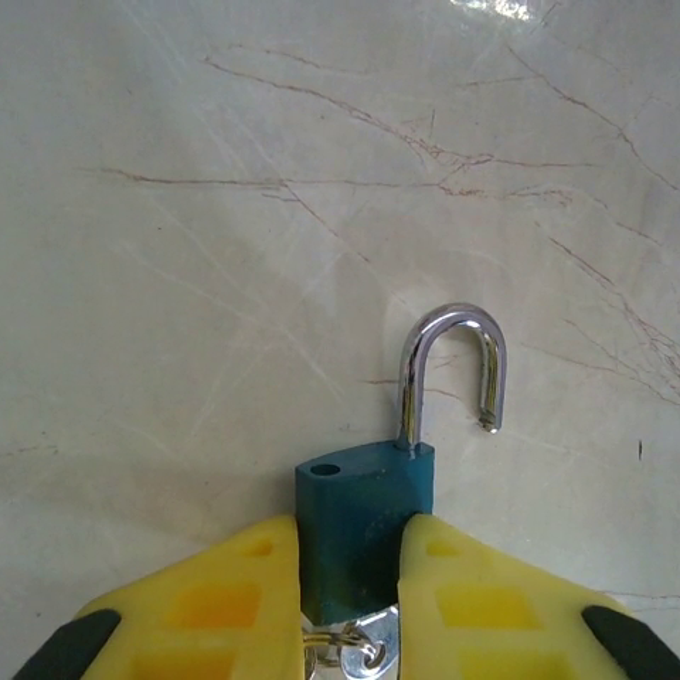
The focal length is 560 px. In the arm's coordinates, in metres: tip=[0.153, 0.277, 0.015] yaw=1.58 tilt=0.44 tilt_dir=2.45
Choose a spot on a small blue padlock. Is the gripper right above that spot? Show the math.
Small blue padlock: at (360, 495)
Going straight down, the gripper lands at: (347, 551)
Offset right in the image: about 0.001 m
Offset up in the image: about 0.011 m
Image right, in the arm's axes = (cos(yaw), sin(yaw)) = (cos(1.58), sin(1.58)) = (-0.009, 1.000)
Image up, in the arm's axes = (-sin(yaw), cos(yaw)) = (-1.000, -0.009)
Move = offset right * image right + offset up * image up = 0.001 * (-0.009, 1.000) + 0.011 * (-1.000, -0.009) = (-0.011, 0.001) m
New position = tip + move = (0.153, 0.277) + (-0.011, 0.001) = (0.142, 0.278) m
Length of the move = sqrt((-0.011)^2 + 0.001^2) = 0.011 m
Lined up (within 0.02 m)? 0.011 < 0.02, so yes
